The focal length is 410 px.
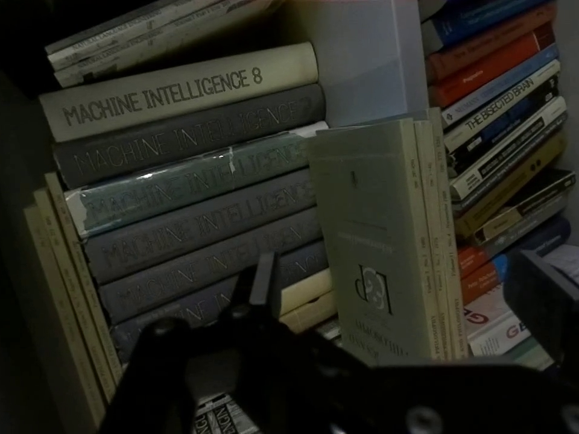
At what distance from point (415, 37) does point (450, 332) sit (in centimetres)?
23.1

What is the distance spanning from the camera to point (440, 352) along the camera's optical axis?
1.034 feet

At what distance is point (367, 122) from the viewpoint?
1.180 feet

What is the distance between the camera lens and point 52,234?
1.176 feet

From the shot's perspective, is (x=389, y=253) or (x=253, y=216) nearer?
(x=389, y=253)

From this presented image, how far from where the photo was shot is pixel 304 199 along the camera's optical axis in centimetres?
43.5

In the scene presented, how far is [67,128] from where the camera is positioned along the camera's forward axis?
0.357 metres

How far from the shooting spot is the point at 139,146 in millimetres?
377

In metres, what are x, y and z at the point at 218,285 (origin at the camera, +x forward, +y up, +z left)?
(0.420, -0.069, 0.071)

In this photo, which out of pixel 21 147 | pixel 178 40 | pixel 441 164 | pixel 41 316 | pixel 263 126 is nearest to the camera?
pixel 441 164

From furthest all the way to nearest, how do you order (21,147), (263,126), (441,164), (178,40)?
1. (21,147)
2. (263,126)
3. (178,40)
4. (441,164)

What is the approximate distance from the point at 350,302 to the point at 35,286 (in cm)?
36.2

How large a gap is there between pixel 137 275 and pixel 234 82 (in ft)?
0.665

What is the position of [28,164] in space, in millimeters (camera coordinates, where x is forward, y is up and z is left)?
(472, 58, 286)

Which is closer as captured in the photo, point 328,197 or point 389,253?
point 389,253

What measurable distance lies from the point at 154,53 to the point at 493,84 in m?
0.421

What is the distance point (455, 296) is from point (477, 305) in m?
0.270

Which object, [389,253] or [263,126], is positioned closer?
[389,253]

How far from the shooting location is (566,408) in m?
0.071

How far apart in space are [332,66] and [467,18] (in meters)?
0.219

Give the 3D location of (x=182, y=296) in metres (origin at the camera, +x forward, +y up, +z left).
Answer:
(0.411, -0.078, 0.104)

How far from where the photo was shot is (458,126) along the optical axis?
1.703 feet

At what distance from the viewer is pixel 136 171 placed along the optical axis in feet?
1.251
